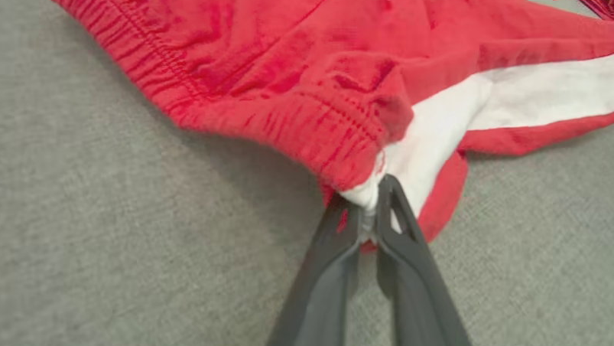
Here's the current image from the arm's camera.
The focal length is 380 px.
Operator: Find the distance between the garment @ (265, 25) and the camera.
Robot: 16.5 centimeters
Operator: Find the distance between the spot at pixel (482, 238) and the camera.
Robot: 15.4 centimeters
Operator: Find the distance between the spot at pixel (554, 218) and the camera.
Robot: 17.0 centimeters
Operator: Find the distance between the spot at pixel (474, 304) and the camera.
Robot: 13.7 centimeters
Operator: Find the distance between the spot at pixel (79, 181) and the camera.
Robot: 13.2 centimeters
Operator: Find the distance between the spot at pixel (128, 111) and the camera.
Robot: 15.3 centimeters
